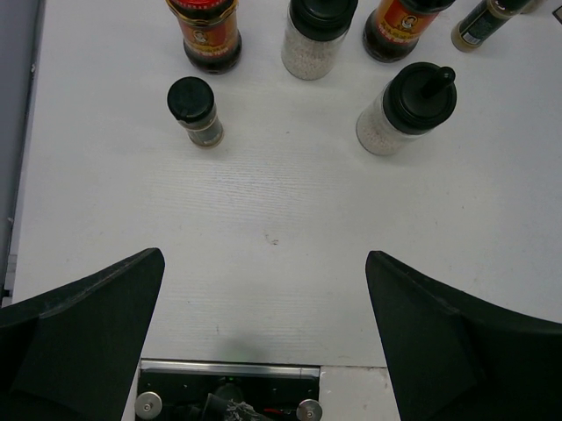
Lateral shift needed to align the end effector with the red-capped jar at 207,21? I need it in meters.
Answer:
left: 0.056 m
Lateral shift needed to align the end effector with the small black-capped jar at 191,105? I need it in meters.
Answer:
left: 0.068 m
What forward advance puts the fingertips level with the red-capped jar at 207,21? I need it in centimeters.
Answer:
23.5 cm
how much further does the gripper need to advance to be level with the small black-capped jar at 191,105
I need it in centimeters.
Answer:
17.6 cm
